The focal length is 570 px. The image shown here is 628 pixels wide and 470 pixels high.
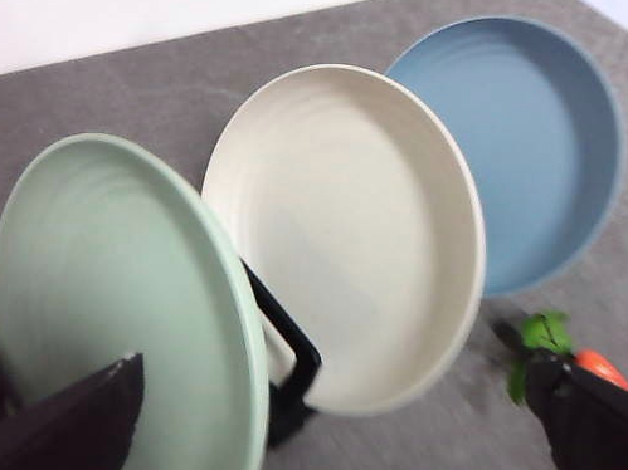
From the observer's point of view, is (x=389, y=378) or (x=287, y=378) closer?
(x=389, y=378)

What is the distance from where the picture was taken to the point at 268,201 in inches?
15.47

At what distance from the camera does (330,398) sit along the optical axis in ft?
1.14

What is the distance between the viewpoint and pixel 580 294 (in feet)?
1.61

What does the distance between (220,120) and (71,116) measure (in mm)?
132

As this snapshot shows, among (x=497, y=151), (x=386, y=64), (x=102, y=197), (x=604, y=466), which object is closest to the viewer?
(x=604, y=466)

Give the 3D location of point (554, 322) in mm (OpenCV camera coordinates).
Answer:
(180, 65, 419)

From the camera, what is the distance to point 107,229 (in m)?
0.28

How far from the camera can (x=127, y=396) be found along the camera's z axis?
0.12 metres

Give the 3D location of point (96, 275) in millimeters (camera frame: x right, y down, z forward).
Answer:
(-105, 20, 282)

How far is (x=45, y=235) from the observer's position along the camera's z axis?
0.30 m

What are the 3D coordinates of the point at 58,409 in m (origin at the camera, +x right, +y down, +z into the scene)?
(-0.045, 0.031, 0.103)

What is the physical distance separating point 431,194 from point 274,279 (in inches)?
5.17

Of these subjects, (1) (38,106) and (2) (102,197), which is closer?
(2) (102,197)

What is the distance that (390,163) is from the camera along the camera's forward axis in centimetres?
33.2

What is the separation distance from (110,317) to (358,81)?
0.602ft

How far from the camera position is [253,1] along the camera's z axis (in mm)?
670

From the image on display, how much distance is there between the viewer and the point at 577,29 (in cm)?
82.7

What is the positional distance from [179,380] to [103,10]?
1.446ft

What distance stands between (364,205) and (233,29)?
1.334ft

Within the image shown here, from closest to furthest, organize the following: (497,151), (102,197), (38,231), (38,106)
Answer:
(102,197) → (38,231) → (497,151) → (38,106)

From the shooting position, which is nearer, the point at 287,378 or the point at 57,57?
the point at 287,378

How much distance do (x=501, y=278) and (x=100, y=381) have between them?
0.36m
